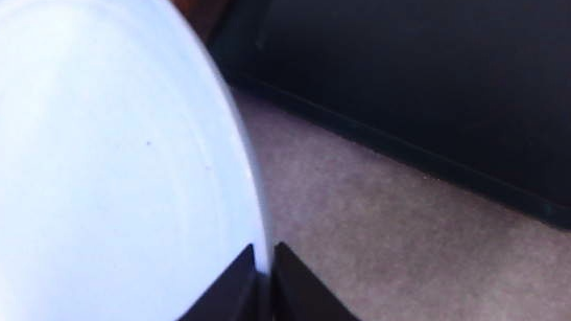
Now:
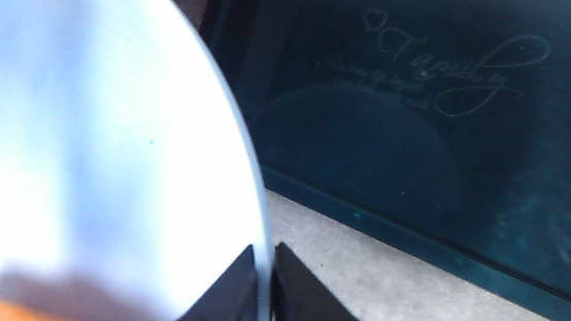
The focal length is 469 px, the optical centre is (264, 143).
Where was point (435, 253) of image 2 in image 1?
[412, 156]
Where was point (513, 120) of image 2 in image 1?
[480, 60]
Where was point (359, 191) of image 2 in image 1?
[356, 110]
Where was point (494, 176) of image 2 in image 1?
[462, 99]
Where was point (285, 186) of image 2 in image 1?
[294, 106]
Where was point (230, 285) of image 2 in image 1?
on the gripper
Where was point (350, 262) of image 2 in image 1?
[341, 167]
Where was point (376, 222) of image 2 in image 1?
[367, 133]
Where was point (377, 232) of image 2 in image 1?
[367, 141]
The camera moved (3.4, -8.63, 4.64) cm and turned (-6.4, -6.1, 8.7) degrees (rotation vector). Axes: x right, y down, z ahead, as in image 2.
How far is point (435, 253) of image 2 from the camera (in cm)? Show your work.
In image 1: (412, 156)
Lens distortion: small
Corrected for the turn = (412, 156) rotated by (6.4, 6.1, -8.7) degrees = (466, 76)
Parallax in y = 76 - 253 = -177 px
Pixels from centre = 76 - 143 = -67 px
Depth = (focal length * move down - pixels from centre * move ahead) / parallax = (469 * (-8.63) - (-67) * 4.64) / (-177) = (-4047.47 - (-310.88)) / (-177) = -3736.59 / (-177) = 21.1 cm
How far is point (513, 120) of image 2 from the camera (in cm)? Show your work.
In image 1: (480, 60)
Lens distortion: small
Corrected for the turn = (480, 60) rotated by (6.4, 6.1, -8.7) degrees = (531, -41)
Parallax in y = -41 - 120 = -161 px
Pixels from centre = -41 - 143 = -184 px
Depth = (focal length * move down - pixels from centre * move ahead) / parallax = (469 * (-8.63) - (-184) * 4.64) / (-161) = (-4047.47 - (-853.76)) / (-161) = -3193.71 / (-161) = 19.8 cm
